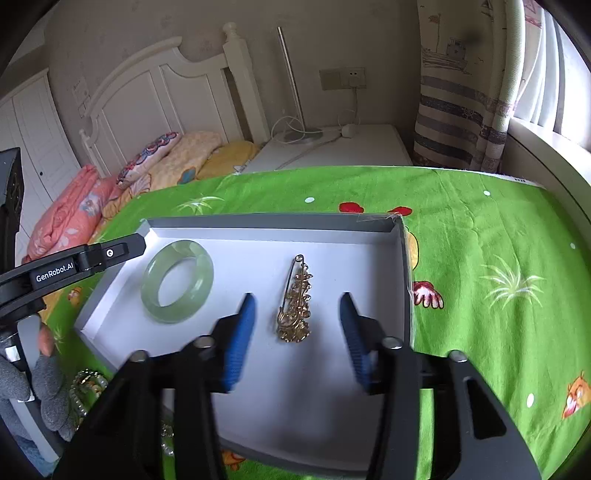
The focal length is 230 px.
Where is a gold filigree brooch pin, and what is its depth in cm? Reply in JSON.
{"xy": [296, 300], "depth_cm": 15.6}
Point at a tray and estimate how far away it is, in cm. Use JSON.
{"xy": [273, 220], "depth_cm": 19.8}
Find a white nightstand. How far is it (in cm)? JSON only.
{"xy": [332, 148], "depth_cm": 67.8}
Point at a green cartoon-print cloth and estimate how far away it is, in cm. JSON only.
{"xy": [480, 236], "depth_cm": 16.3}
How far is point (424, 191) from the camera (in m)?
0.223
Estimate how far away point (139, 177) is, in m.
0.735
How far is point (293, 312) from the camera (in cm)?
15.0
